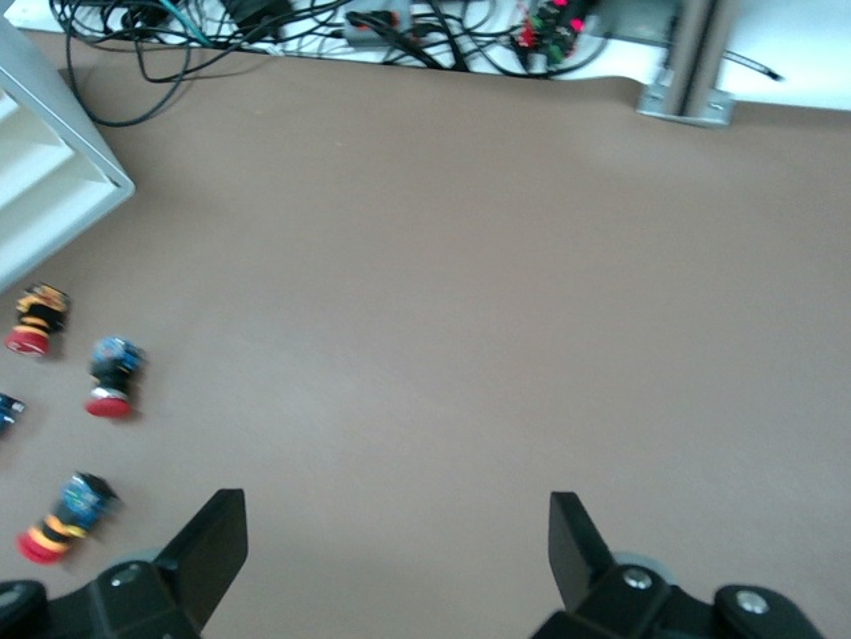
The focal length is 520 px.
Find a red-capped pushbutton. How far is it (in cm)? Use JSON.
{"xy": [101, 406], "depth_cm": 50.0}
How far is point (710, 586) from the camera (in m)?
0.357
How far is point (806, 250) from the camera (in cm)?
43.3
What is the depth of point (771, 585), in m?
0.349
